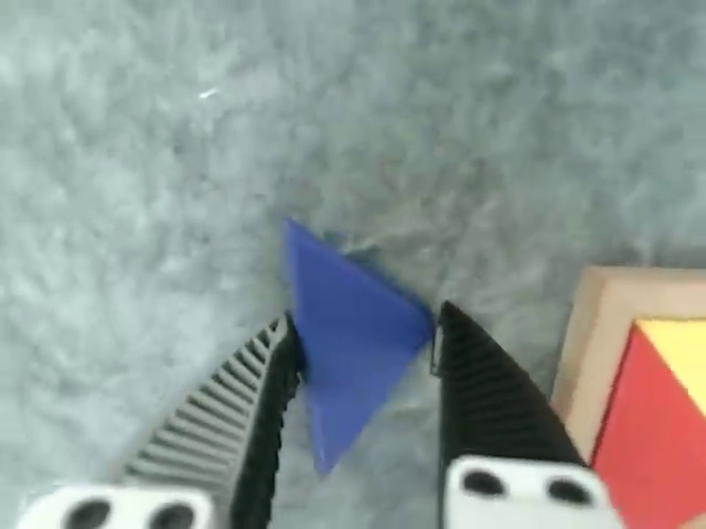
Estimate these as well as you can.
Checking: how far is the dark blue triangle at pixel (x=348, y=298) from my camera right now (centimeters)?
I'd estimate 10.6 centimeters.
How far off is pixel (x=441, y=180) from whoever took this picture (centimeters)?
I'd say 10.4 centimeters.
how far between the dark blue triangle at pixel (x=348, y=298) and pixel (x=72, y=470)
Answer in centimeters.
Just about 8.4 centimeters.
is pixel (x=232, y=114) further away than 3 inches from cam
Yes.
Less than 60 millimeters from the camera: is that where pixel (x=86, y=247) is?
No.
